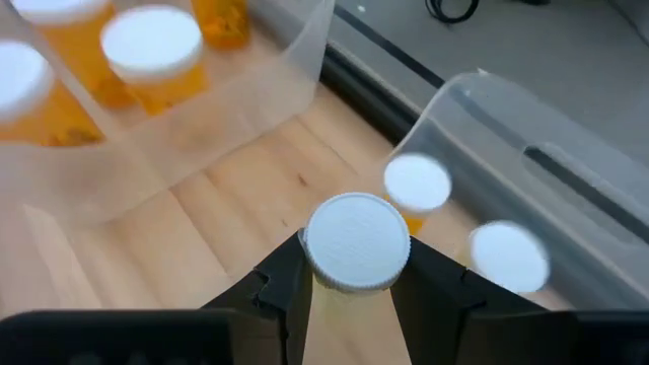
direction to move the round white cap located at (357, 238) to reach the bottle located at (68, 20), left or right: left
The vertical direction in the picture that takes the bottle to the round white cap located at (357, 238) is down.
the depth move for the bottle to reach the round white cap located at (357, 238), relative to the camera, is closer
